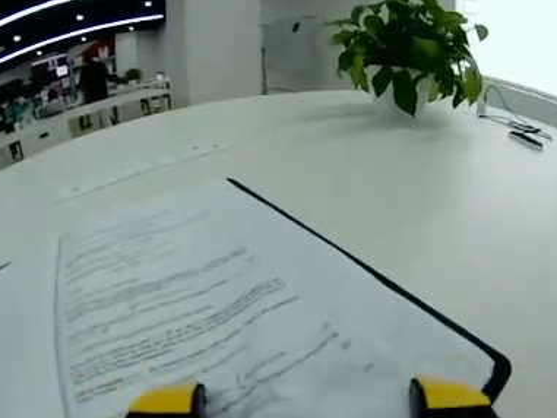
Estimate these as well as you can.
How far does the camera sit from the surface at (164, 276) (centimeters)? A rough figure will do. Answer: around 19 centimeters
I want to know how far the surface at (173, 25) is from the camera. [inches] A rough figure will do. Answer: around 95 inches
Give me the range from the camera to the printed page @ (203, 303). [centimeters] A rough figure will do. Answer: around 16 centimeters
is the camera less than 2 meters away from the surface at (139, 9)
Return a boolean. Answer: false
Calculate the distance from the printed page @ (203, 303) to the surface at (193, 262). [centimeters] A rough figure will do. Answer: around 4 centimeters
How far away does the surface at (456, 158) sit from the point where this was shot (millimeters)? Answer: around 421 millimeters
